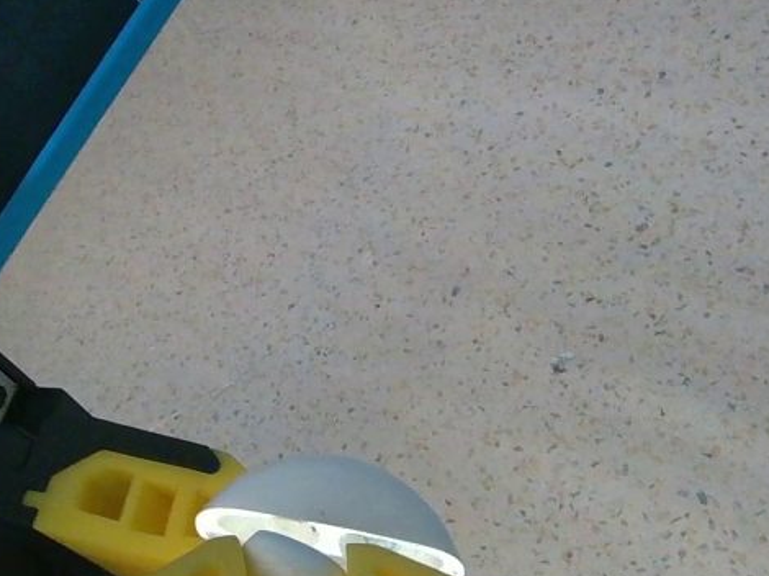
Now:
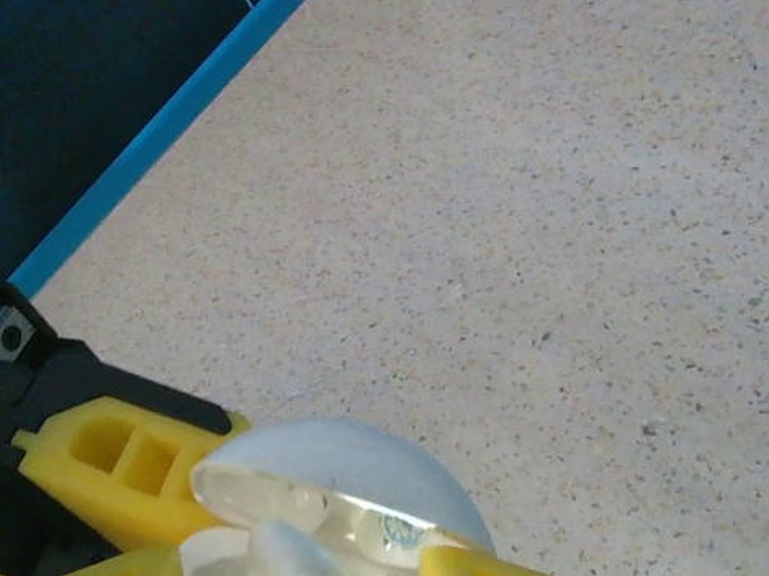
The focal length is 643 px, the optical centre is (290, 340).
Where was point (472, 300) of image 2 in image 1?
[382, 266]
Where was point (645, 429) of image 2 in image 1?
[555, 367]
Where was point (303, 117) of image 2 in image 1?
[202, 106]
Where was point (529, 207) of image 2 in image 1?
[425, 165]
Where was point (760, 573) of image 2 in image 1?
[670, 488]
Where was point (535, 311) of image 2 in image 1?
[442, 268]
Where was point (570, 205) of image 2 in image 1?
[463, 158]
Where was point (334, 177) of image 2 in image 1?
[238, 163]
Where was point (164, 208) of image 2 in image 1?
[78, 219]
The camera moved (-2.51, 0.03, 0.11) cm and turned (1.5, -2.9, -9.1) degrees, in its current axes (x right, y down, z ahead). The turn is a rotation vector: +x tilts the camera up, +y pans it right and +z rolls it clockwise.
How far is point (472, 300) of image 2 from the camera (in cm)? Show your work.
Same point in image 1: (382, 266)
Lens distortion: small
Without the rotation = (382, 266) rotated by (-1.5, 2.9, 9.1) degrees = (424, 301)
Parallax in x = 424 - 472 = -48 px
Pixels from centre = 424 - 290 = 134 px
Depth = (focal length * move right - pixels from centre * move ahead) / parallax = (643 * (-2.51) - 134 * 0.11) / (-48) = (-1613.93 - 14.74) / (-48) = -1628.67 / (-48) = 33.9 cm
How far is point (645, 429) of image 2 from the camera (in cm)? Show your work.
Same point in image 1: (555, 367)
Lens distortion: small
Without the rotation = (555, 367) rotated by (-1.5, 2.9, 9.1) degrees = (585, 430)
Parallax in x = 585 - 645 = -60 px
Pixels from centre = 585 - 290 = 295 px
Depth = (focal length * move right - pixels from centre * move ahead) / parallax = (643 * (-2.51) - 295 * 0.11) / (-60) = (-1613.93 - 32.45) / (-60) = -1646.38 / (-60) = 27.4 cm
